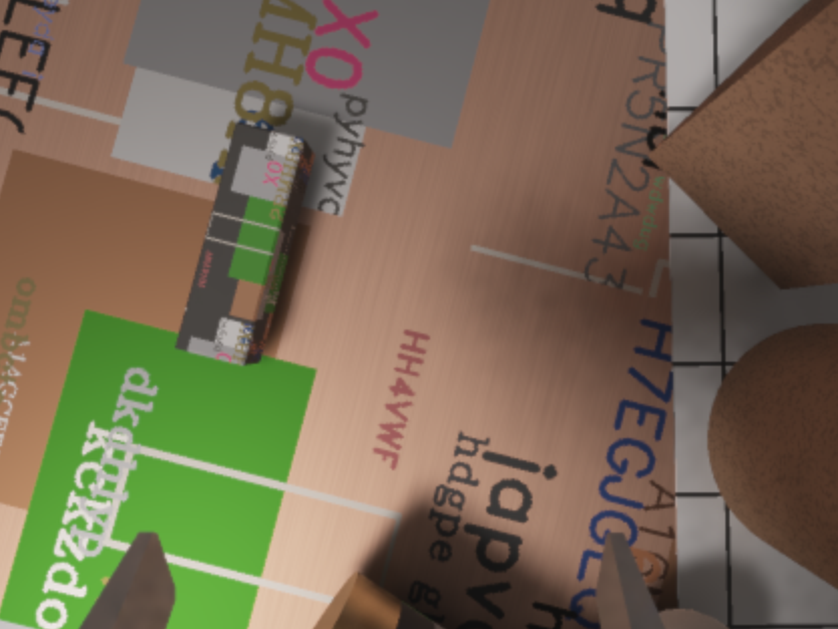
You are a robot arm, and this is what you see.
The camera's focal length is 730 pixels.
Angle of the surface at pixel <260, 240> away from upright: 90°
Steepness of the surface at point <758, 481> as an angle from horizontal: 90°
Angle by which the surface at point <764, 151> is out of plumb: 0°
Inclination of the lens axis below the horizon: 88°
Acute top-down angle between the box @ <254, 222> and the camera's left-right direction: 76°
